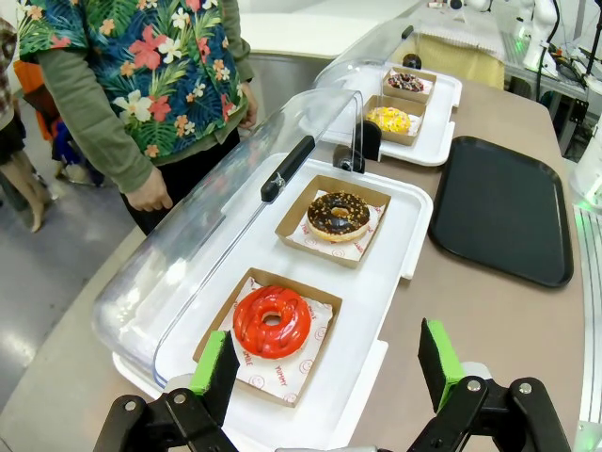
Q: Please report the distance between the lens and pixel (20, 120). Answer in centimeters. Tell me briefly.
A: That's 158.8 cm.
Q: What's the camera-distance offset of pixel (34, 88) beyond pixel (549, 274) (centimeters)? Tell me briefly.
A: 132.5 cm behind.
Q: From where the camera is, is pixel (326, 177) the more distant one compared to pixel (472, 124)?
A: No.
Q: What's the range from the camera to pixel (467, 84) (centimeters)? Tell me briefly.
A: 88.3 cm.
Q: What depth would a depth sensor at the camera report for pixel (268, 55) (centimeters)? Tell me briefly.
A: Around 112.8 cm.
